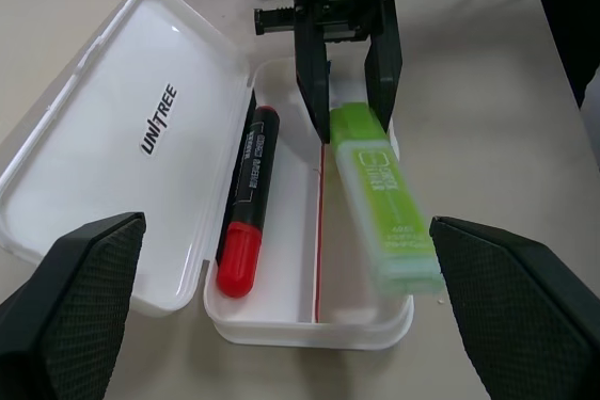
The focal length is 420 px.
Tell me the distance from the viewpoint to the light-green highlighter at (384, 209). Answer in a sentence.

The light-green highlighter at (384, 209) appears at a camera distance of 17 centimeters.

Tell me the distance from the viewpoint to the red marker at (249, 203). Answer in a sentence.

The red marker at (249, 203) appears at a camera distance of 22 centimeters.

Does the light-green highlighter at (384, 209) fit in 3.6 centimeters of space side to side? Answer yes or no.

yes

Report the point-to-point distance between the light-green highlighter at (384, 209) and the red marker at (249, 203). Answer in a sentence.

The vector from the light-green highlighter at (384, 209) to the red marker at (249, 203) has a length of 8 centimeters.

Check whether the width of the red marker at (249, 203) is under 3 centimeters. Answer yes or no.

yes

